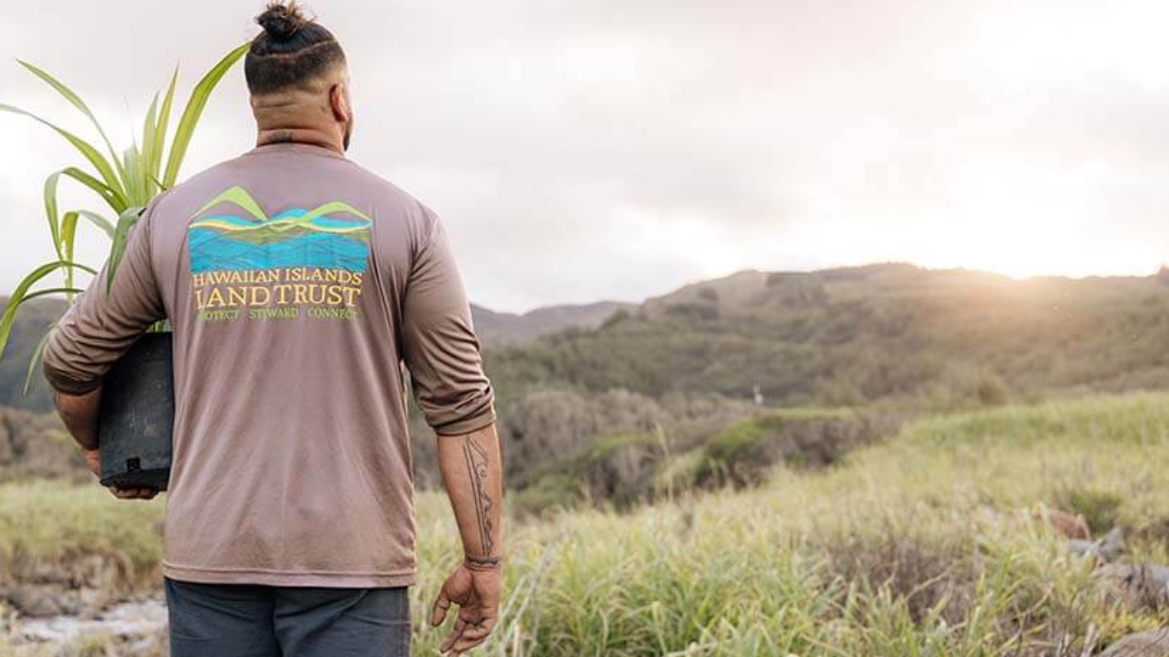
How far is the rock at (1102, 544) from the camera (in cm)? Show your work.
Edge pixels: (1070, 550), (1125, 534)
True span ≈ 35.3 cm
Apparent span = √((1125 − 1070)² + (550 − 534)²) = 57 px
Focal length ≈ 1160 px
Distance = focal length × true span ÷ apparent span = 1160 × 35.3 ÷ 57 = 718.4 cm
